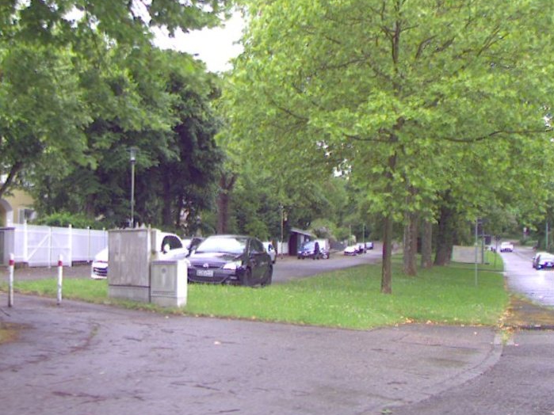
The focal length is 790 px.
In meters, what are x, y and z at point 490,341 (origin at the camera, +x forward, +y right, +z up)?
(14.02, 3.49, -2.18)

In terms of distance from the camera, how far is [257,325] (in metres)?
13.1

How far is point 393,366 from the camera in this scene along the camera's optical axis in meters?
9.73

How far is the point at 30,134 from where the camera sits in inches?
1207

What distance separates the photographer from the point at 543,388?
8.42 m

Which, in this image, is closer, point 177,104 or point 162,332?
point 162,332

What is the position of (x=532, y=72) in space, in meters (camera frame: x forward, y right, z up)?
(19.27, 5.59, 2.90)

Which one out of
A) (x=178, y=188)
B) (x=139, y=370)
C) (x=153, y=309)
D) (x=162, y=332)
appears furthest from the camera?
(x=178, y=188)

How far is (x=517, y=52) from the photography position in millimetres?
22334

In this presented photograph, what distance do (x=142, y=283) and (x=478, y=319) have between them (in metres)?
7.25

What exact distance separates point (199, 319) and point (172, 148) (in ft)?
108

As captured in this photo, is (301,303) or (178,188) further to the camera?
(178,188)

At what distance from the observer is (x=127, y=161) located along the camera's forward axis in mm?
38094

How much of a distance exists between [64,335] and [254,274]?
10.9 meters

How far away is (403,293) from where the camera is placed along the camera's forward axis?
2190 cm

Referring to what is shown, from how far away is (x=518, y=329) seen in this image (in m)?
17.1

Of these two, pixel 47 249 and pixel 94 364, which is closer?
pixel 94 364

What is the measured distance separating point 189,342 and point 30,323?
2616mm

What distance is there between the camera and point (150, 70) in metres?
7.92

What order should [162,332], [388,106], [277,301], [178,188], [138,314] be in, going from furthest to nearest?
[178,188]
[388,106]
[277,301]
[138,314]
[162,332]

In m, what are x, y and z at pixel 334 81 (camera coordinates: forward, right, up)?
(21.48, 1.41, 3.17)

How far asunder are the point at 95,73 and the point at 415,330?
7.63 meters

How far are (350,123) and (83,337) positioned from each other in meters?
11.3
